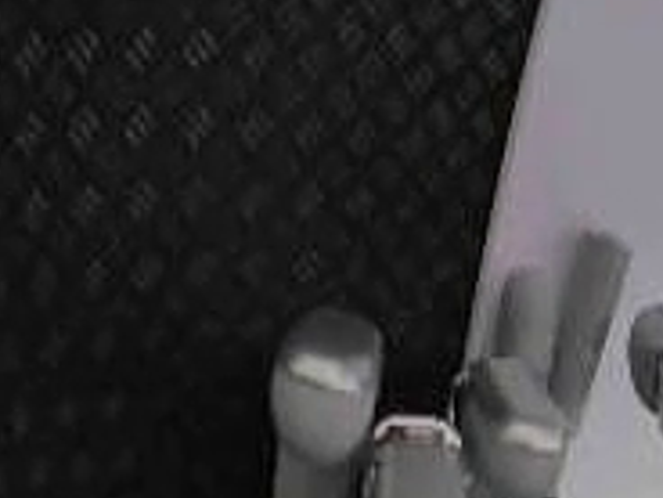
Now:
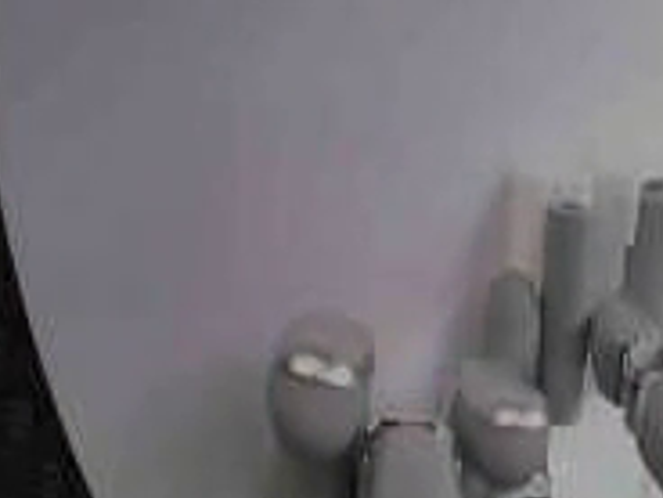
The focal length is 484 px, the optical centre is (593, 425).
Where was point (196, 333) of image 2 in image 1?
[568, 277]
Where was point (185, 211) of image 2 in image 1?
[592, 203]
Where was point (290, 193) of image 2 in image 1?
[640, 226]
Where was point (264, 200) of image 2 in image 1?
[628, 223]
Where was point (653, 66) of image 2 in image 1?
out of view
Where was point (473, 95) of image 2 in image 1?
out of view
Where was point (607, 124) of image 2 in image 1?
out of view
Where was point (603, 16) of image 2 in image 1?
out of view
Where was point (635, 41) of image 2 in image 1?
out of view
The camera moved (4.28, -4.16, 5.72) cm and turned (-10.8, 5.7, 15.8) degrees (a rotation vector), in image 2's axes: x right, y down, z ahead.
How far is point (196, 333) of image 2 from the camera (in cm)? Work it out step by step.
Match in image 1: (568, 277)
Lens distortion: too large to triangulate
Depth by eye ≈ 7.4 cm
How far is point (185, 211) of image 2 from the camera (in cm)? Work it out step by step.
Match in image 1: (592, 203)
Lens distortion: too large to triangulate
Depth by eye ≈ 6.5 cm
